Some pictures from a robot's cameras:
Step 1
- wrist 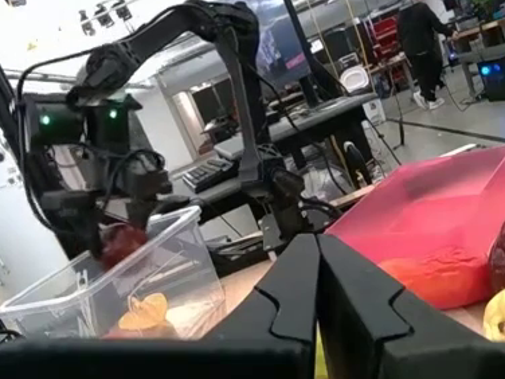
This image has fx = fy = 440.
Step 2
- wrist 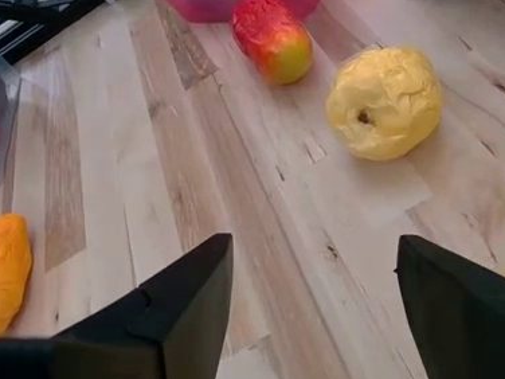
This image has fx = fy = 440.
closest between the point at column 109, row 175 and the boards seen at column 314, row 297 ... boards seen at column 314, row 297
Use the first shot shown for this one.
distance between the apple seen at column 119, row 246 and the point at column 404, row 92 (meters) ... 4.65
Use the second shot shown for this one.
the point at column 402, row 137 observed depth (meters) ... 0.26
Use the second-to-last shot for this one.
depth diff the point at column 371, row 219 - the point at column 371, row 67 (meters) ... -4.05
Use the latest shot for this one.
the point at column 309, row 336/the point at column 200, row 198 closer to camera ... point at column 309, row 336
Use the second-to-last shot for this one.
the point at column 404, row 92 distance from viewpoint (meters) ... 4.71
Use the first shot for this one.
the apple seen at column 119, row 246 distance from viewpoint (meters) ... 0.62
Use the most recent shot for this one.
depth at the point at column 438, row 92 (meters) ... 0.26
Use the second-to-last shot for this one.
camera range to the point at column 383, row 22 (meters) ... 4.63
